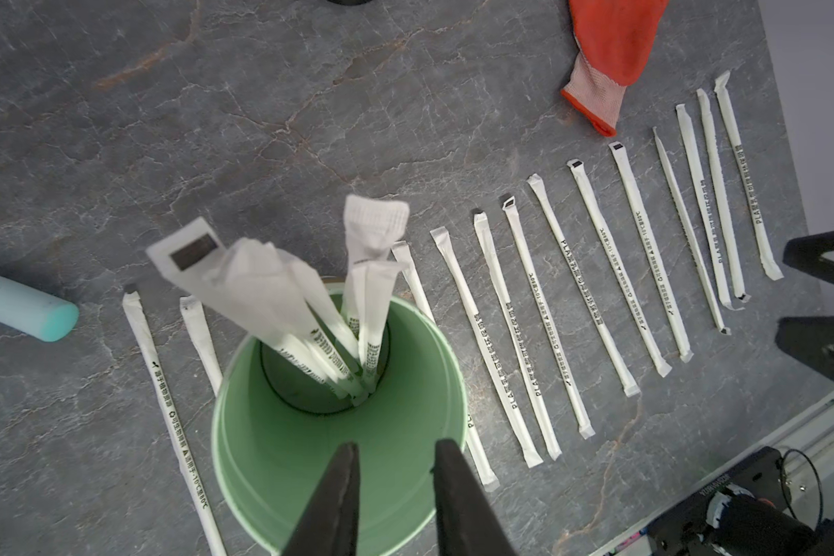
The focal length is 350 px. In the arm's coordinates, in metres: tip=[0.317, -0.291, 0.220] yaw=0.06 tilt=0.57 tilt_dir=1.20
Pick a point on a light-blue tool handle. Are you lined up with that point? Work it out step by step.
Light-blue tool handle: pixel (12, 303)
Going straight down, the gripper lands at: (327, 341)
Offset right in the picture ≈ -0.196 m
Offset up in the picture ≈ 0.034 m
Picture right, in the arm's axes = (cos(yaw), sin(yaw)) = (cos(0.06), sin(0.06)) = (0.998, 0.060)
Picture up, in the arm's axes = (-sin(yaw), cos(yaw)) = (-0.060, 0.998)
Move = offset right × picture right + offset up × picture up = -0.196 × (0.998, 0.060) + 0.034 × (-0.060, 0.998) = (-0.198, 0.022) m
Goal = tip + move = (0.317, -0.291) + (-0.198, 0.022) = (0.119, -0.269) m
Length of the move = √((-0.198)² + 0.022²) = 0.199 m
Lined up (within 0.02 m)? 0.199 ≥ 0.02, so no
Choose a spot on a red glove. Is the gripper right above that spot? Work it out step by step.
Red glove: pixel (618, 13)
Going straight down, the gripper lands at: (327, 341)
Offset right in the picture ≈ 0.286 m
Offset up in the picture ≈ 0.300 m
Picture right, in the arm's axes = (cos(yaw), sin(yaw)) = (cos(0.06), sin(0.06)) = (0.998, 0.060)
Picture up, in the arm's axes = (-sin(yaw), cos(yaw)) = (-0.060, 0.998)
Move = offset right × picture right + offset up × picture up = 0.286 × (0.998, 0.060) + 0.300 × (-0.060, 0.998) = (0.267, 0.317) m
Goal = tip + move = (0.317, -0.291) + (0.267, 0.317) = (0.584, 0.026) m
Length of the move = √(0.267² + 0.317²) = 0.414 m
Lined up (within 0.02 m)? 0.414 ≥ 0.02, so no
